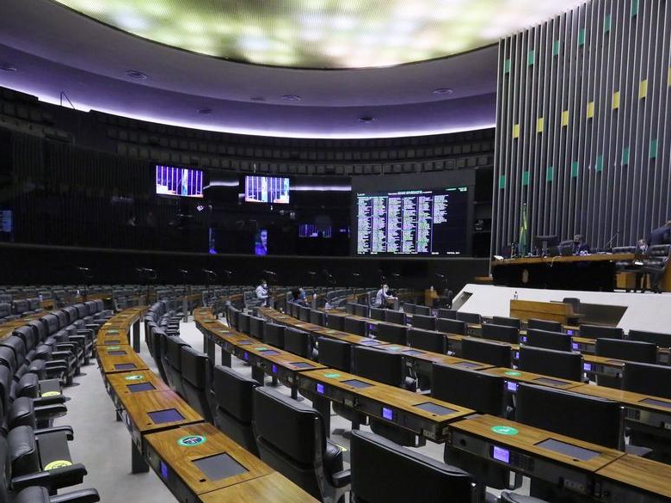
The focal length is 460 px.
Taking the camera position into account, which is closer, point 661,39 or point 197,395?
point 197,395

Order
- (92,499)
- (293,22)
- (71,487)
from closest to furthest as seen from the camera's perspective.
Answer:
(92,499) → (71,487) → (293,22)

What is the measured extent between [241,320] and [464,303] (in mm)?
5702

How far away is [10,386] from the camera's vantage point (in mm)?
2643

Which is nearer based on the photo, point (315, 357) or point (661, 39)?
point (315, 357)

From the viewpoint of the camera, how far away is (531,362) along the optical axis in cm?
368

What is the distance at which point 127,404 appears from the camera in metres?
2.36

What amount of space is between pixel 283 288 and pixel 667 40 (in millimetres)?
12286

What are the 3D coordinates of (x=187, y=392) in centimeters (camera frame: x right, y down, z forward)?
(-106, 102, 327)

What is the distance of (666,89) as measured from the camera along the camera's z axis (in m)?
10.0

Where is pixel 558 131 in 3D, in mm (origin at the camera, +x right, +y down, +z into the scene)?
(5996, -3215, 12396)

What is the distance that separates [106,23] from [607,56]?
12.6 metres

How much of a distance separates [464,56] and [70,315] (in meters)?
12.8

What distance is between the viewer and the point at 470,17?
467 inches

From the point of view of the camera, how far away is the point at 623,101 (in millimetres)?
10881

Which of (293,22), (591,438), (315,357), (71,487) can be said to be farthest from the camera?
(293,22)

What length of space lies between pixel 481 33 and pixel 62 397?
13680 mm

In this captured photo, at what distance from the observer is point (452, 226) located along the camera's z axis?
53.5ft

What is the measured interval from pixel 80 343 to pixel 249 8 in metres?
9.55

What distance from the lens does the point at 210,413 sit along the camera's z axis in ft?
9.60

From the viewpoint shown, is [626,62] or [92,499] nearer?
[92,499]

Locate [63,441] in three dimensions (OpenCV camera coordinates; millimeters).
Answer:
(-1326, 925, 2191)

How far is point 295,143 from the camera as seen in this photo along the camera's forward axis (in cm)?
1912
